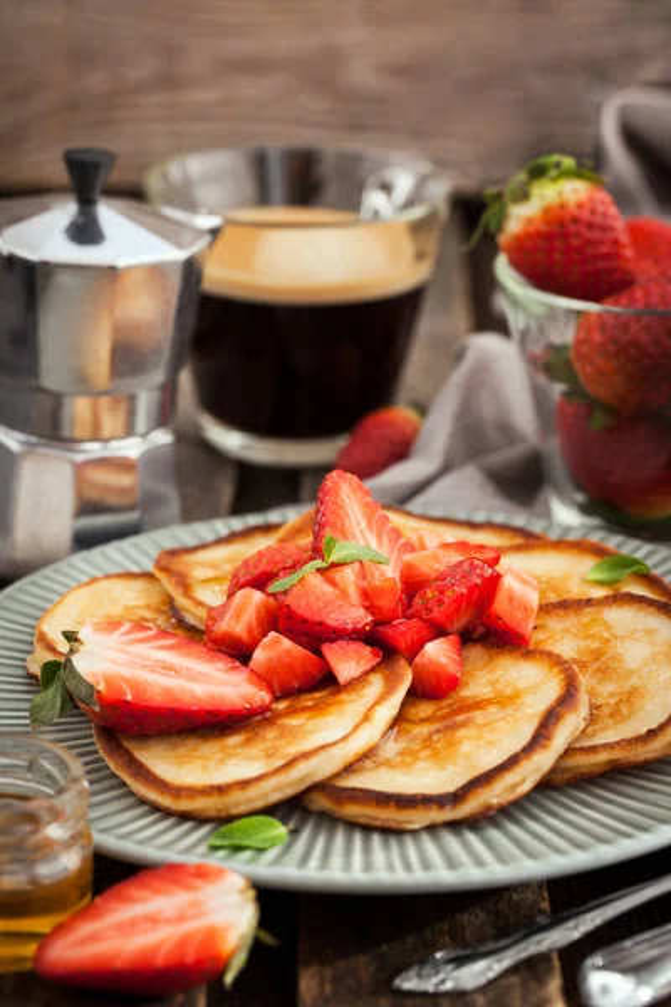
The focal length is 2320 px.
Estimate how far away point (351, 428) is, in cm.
72.7
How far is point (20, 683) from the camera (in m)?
0.52
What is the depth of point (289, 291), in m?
0.68
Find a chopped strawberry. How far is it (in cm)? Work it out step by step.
Position in the image: (155, 682)
Edges: (61, 672), (272, 695)
Apparent span = √((272 - 61)² + (695 - 672)²) = 212 px
True span ≈ 4.4 cm
Distance from the camera = focal length × true span / apparent span = 2320 × 4.4 / 212 = 48.2 cm
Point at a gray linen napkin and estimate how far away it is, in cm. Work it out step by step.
Position in the image: (473, 440)
Edges: (442, 511), (515, 348)
Apparent span = √((515 - 442)² + (511 - 348)²) = 179 px
True span ≈ 5.4 cm
Distance from the camera = focal length × true span / apparent span = 2320 × 5.4 / 179 = 70.0 cm
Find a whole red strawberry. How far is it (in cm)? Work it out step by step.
Position in the image: (561, 229)
Edges: (509, 182), (624, 287)
Apparent span = √((624 - 509)² + (287 - 182)²) = 156 px
True span ≈ 4.2 cm
Distance from the camera = focal length × true span / apparent span = 2320 × 4.2 / 156 = 62.5 cm
